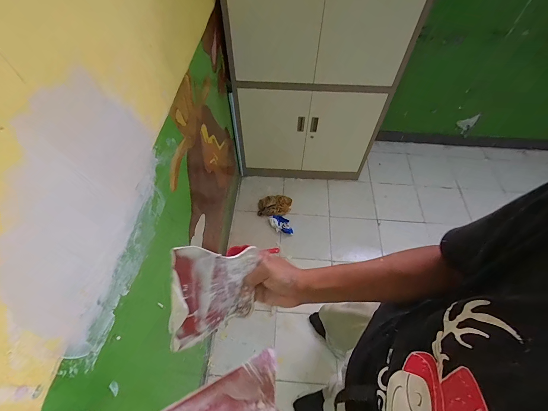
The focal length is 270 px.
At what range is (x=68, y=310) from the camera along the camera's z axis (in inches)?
16.19

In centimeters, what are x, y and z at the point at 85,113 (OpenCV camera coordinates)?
(-29.9, -14.5, 43.1)

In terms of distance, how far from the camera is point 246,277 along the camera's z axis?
422 mm

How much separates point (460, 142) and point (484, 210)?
628 millimetres

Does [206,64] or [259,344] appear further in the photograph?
[259,344]

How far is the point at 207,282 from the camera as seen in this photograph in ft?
1.307

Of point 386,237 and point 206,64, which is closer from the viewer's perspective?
point 206,64

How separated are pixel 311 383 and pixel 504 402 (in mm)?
1252

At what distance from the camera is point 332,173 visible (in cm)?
191.9

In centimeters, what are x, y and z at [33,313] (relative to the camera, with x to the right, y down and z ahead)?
(-30.8, 13.8, 34.9)

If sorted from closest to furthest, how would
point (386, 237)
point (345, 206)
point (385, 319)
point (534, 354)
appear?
1. point (534, 354)
2. point (385, 319)
3. point (386, 237)
4. point (345, 206)

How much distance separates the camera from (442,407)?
29.4cm

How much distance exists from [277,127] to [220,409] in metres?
1.402

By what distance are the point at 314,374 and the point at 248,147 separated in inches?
51.19

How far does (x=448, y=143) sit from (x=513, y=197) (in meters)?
0.580

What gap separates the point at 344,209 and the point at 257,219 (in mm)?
584

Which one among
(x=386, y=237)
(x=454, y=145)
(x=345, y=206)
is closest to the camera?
(x=386, y=237)

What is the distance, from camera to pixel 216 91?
119.6 centimetres

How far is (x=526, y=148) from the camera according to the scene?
6.850 feet

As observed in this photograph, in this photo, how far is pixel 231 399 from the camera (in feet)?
1.504

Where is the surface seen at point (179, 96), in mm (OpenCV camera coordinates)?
(-270, -311, 781)

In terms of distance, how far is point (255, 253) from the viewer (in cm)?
43.4

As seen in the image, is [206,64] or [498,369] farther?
[206,64]
